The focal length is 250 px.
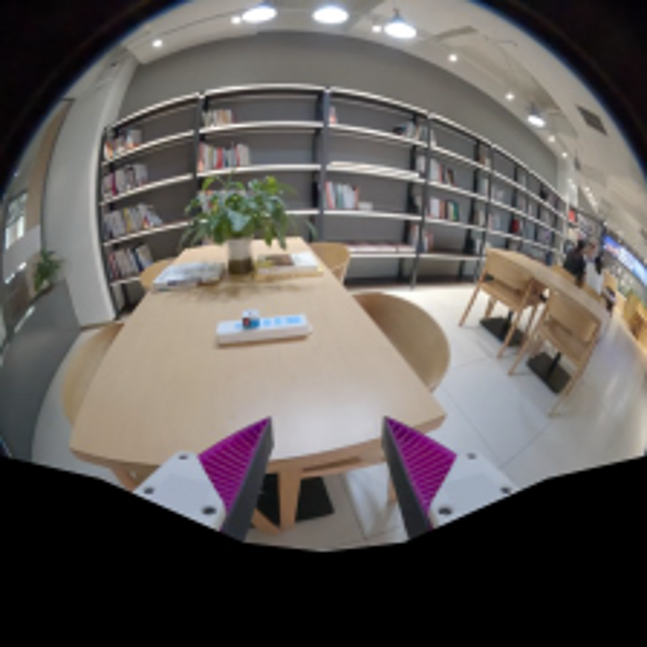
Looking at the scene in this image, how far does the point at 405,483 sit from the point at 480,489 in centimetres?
3.5

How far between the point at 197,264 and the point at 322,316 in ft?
1.911

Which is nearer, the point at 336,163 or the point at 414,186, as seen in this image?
the point at 336,163

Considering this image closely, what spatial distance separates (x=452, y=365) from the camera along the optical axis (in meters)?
1.588

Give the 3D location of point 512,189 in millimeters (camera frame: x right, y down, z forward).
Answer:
(2782, -1969, 2492)

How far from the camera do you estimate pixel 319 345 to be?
1.714ft

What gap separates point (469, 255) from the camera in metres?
2.677

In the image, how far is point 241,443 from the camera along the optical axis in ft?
0.374

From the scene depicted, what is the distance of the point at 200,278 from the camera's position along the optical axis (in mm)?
769

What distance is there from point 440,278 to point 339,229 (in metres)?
1.461

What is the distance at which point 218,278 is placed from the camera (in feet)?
2.621

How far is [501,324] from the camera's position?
200.4cm

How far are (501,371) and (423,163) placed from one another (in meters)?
2.094

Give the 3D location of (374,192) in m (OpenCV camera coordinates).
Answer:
(0.511, -1.338, 2.313)

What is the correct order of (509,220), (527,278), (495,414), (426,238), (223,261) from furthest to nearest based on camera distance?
(509,220) > (426,238) > (527,278) > (495,414) > (223,261)

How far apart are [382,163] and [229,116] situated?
156.2 cm

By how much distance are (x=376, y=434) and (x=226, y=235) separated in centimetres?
77.0

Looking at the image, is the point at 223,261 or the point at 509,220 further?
the point at 509,220

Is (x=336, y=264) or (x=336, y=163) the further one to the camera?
(x=336, y=163)

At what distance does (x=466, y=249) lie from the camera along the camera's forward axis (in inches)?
114.73

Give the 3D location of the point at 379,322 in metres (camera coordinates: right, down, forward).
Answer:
(0.184, -0.002, 0.823)

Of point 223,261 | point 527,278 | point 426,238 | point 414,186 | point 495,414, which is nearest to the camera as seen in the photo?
point 223,261

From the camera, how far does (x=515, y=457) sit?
0.876m
